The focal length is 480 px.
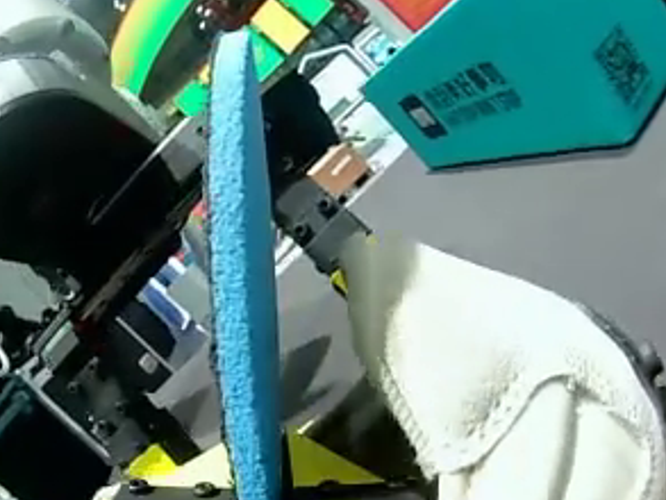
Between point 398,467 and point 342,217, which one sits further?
point 398,467

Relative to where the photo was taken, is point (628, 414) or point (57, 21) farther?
point (57, 21)

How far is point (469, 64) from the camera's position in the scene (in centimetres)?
35.0

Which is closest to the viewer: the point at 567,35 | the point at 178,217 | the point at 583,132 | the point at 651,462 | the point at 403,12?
the point at 651,462

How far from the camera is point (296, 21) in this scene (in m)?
7.131

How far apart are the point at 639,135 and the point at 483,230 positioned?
0.467 feet

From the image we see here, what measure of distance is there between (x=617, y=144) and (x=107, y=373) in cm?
32.3

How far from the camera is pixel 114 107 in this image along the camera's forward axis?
0.150 metres

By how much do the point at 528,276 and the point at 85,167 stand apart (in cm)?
23.2

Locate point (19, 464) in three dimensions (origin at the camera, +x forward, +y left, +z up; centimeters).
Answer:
(171.7, 141.8, -100.4)

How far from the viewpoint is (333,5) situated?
23.426ft

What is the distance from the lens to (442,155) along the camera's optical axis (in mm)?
547

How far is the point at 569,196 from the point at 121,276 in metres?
0.270

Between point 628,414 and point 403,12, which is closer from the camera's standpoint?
point 628,414

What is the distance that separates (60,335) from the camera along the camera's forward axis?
0.173m

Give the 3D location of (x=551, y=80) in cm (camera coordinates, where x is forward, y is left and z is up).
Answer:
(28.9, -15.0, 11.3)

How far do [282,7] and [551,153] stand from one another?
25.546ft

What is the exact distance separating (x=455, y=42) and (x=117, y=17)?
8.075 metres

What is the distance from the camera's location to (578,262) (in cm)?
23.3

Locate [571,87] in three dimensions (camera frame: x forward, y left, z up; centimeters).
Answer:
(27.6, -15.9, 10.5)

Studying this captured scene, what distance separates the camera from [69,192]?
149 millimetres

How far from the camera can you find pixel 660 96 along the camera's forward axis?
0.871 feet

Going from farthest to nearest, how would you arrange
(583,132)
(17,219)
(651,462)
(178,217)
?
(583,132), (178,217), (17,219), (651,462)
